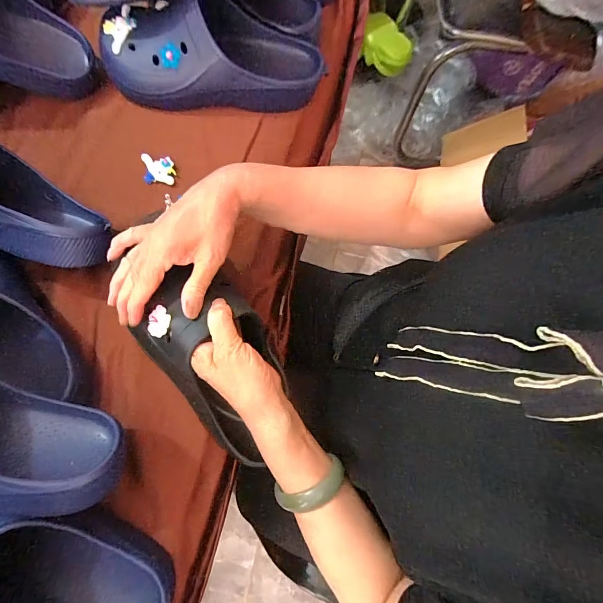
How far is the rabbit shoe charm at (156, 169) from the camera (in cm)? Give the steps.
Edges: (144, 175), (177, 175)
Real span ≈ 4.2 cm
Span in the image = 177 - 144 = 33 px
Focal length ≈ 350 px
Depth = focal length · real span / span in the image = 350 · 4.2 / 33 = 44.5 cm
